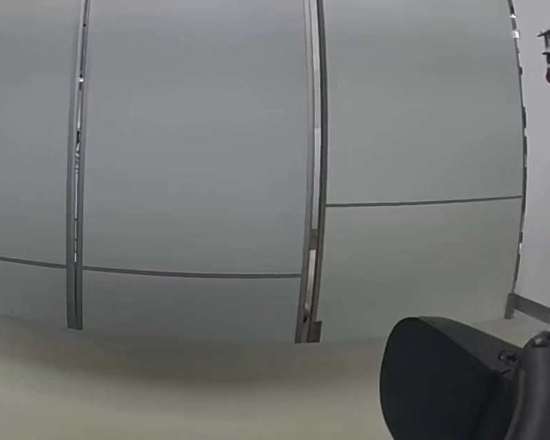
Q: How far into the scene is the surface at x=475, y=195, counting from the camera? Use meters. Round it.
A: 1.9 metres
Q: Is the surface at x=489, y=1 nearer to the point the photo was taken from than the surface at x=84, y=151?
A: No
Q: Work out how far the surface at x=144, y=304 is from the camera's viewpoint. Use meters. Round it.
A: 1.6 metres
Q: The surface at x=346, y=412: less than 0.4 metres from camera?
A: No
